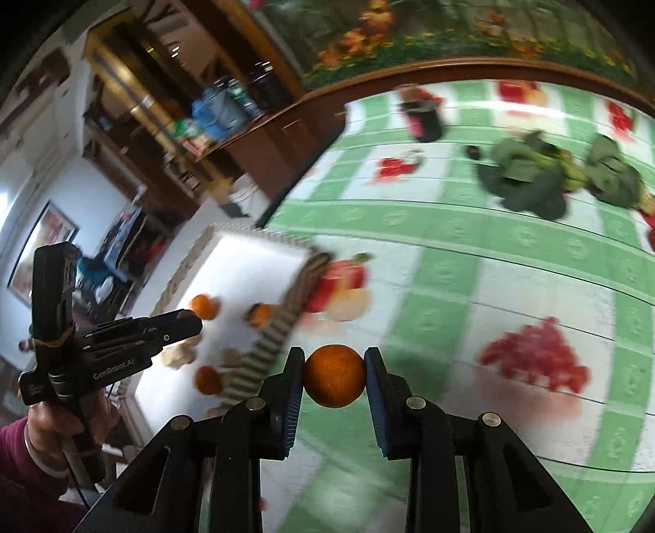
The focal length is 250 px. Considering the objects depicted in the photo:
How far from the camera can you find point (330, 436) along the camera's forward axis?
175 mm

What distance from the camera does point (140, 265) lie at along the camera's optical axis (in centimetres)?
302.3

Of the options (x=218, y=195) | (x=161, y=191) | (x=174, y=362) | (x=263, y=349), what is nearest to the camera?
(x=263, y=349)

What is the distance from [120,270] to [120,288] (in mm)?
312

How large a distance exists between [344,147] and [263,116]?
1.12m

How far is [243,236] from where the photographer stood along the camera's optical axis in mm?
335

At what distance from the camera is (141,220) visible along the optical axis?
276.7 centimetres

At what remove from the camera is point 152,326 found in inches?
6.88

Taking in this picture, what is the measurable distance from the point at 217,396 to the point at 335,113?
1329 millimetres

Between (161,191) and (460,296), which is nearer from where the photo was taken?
(460,296)

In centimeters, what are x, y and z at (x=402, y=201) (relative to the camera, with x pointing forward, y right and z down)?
(27.1, 8.4, -10.4)

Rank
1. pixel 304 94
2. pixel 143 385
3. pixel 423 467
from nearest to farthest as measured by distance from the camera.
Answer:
1. pixel 423 467
2. pixel 143 385
3. pixel 304 94

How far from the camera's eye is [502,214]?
0.651 ft

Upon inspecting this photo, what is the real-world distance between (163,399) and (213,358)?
4.71 inches

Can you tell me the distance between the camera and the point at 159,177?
2.66m

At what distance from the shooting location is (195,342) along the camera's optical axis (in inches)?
11.45

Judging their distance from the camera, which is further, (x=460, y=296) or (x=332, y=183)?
(x=332, y=183)

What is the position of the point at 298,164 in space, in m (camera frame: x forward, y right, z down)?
(1.351, -0.187, -0.751)

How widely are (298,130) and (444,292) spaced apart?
1.35 m

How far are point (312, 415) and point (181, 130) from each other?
6.402 feet

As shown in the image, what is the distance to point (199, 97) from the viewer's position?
3.533 feet

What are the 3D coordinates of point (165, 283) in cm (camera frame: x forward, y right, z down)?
(246.9, -190.2, -9.5)

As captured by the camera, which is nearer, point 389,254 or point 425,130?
point 389,254
